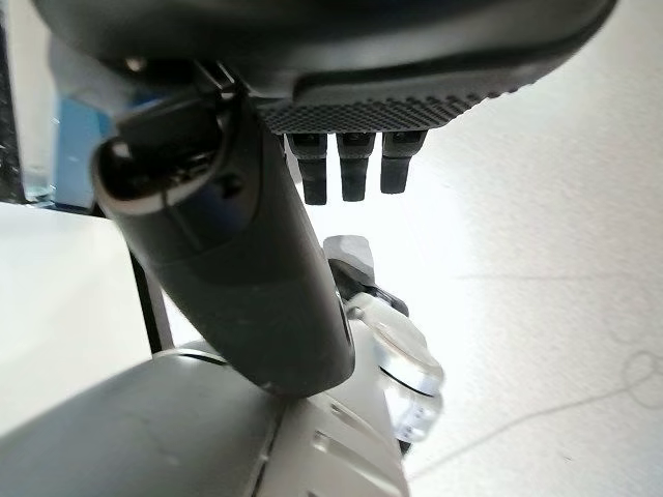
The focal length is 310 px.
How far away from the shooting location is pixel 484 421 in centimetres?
59.1

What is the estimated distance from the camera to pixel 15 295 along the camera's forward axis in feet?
1.449

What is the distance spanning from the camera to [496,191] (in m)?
0.585

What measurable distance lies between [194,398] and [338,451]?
5.1 centimetres

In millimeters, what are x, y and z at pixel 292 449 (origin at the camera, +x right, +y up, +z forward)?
(-11, -56, 92)

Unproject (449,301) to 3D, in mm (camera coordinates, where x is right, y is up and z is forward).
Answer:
(227, -82, 599)

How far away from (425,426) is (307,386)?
0.221 meters

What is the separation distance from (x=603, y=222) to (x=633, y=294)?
0.454 ft

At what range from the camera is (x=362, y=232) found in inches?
24.71

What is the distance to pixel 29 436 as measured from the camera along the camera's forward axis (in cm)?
7.2

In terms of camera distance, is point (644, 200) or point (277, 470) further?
point (644, 200)

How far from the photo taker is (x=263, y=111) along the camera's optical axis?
6.8cm

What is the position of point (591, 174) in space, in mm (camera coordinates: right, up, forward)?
(467, 151, 561)

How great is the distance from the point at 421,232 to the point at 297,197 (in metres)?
0.573

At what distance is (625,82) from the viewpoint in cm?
55.4

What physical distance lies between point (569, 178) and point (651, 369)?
36.8cm

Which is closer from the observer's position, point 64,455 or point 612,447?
point 64,455

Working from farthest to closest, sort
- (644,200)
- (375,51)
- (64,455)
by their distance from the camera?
(644,200)
(64,455)
(375,51)

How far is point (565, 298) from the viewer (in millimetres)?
567

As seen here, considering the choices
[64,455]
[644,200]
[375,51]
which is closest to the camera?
[375,51]

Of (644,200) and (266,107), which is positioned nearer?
(266,107)

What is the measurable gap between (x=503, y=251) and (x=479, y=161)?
17.5 centimetres

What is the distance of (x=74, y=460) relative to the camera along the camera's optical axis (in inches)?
2.66
